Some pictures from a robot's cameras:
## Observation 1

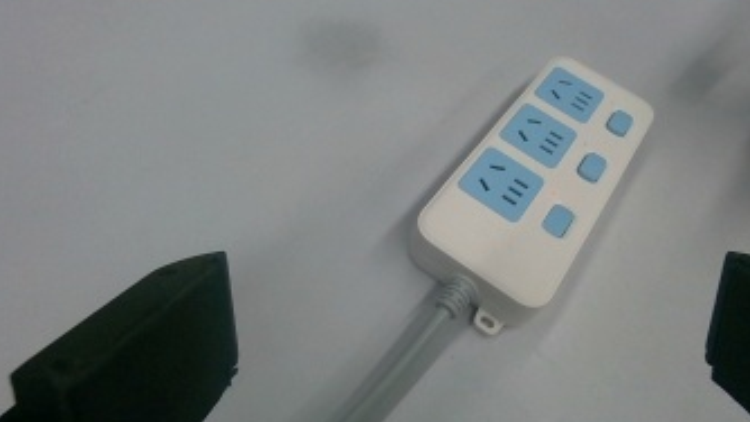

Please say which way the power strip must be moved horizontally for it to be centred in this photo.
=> left
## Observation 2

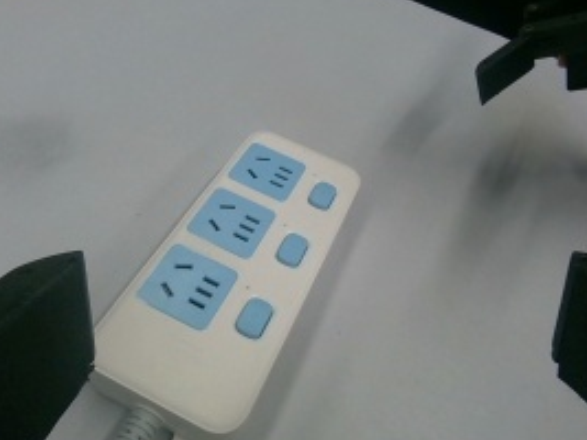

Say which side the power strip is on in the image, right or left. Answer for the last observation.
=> left
